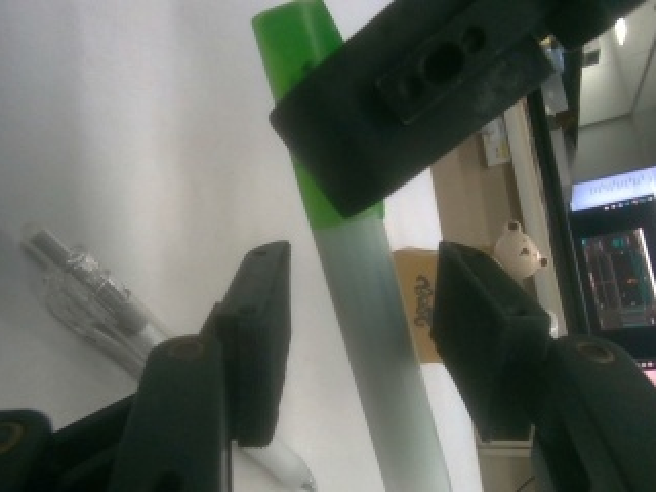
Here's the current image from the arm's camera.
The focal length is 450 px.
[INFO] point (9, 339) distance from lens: 10.2cm.
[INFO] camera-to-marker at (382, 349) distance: 9.1cm.
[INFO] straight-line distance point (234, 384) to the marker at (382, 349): 3.3cm.
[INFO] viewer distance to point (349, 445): 23.5cm.
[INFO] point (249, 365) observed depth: 7.0cm.
